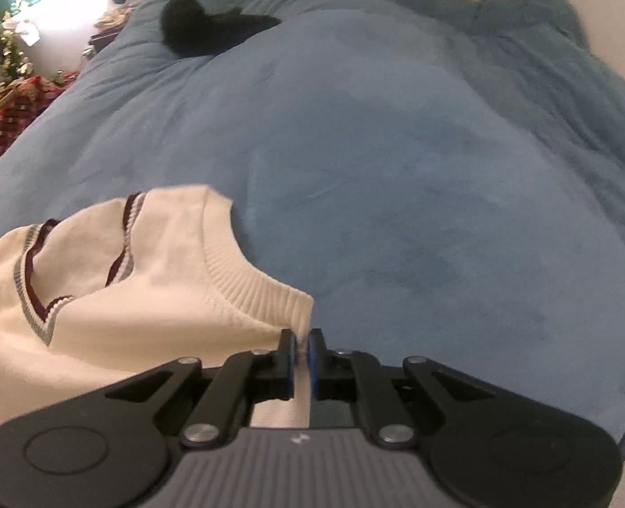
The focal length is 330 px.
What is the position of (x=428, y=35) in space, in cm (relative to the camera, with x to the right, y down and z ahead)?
(26.6, -49.6, 60.1)

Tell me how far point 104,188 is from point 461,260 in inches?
14.34

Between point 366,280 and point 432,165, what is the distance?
0.117 m

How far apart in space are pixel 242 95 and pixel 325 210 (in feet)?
0.774

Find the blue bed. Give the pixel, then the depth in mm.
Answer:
(402, 185), 241 mm

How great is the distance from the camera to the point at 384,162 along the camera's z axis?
0.848 feet

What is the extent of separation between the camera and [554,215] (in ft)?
0.725

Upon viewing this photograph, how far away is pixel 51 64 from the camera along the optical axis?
4.679ft

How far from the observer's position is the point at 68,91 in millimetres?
521

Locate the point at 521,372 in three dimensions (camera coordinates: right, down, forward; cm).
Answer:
(12.0, 6.7, 15.4)

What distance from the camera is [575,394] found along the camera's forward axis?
0.141 meters

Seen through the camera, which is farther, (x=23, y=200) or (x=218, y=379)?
(x=23, y=200)

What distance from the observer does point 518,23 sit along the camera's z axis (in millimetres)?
676

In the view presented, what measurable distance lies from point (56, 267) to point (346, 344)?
0.206 metres

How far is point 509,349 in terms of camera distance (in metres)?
0.163

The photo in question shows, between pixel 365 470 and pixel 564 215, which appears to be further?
pixel 564 215

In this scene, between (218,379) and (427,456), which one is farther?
(218,379)

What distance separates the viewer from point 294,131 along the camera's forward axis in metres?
0.304
